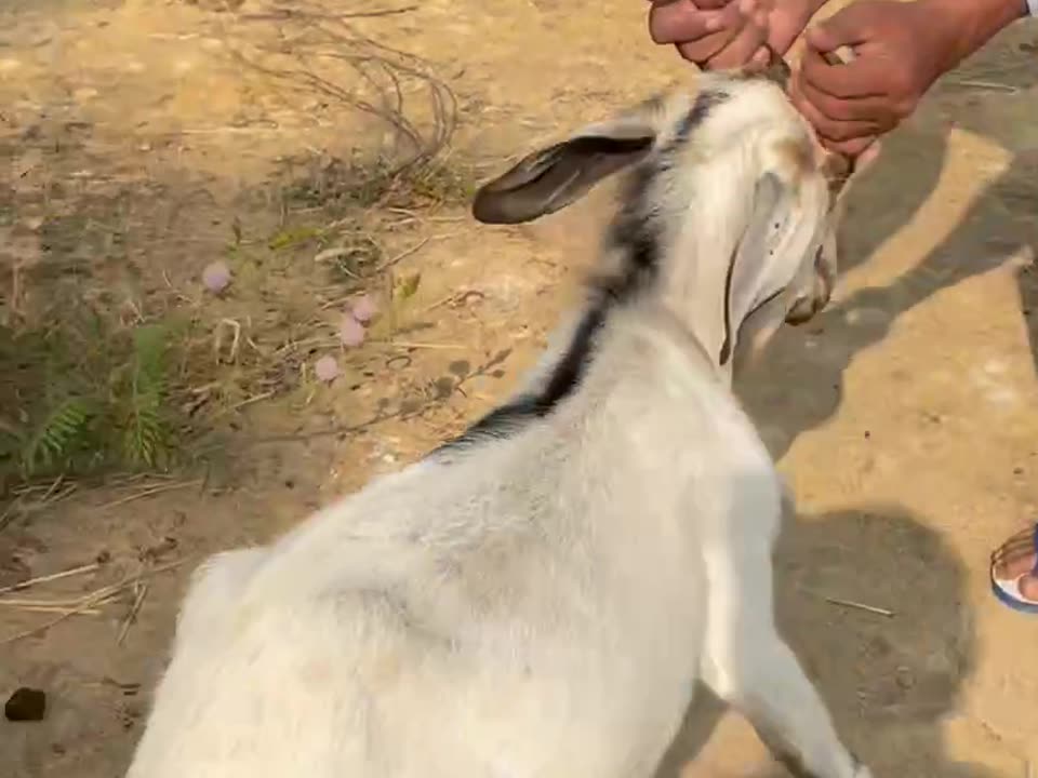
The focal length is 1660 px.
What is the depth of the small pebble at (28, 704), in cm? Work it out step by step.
Opposite edges: (4, 704), (47, 704)
Actual size ≈ 8.1 cm
Apparent size = 47 - 4 = 43 px
Depth = focal length · actual size / apparent size = 1660 · 8.1 / 43 = 312.7 cm
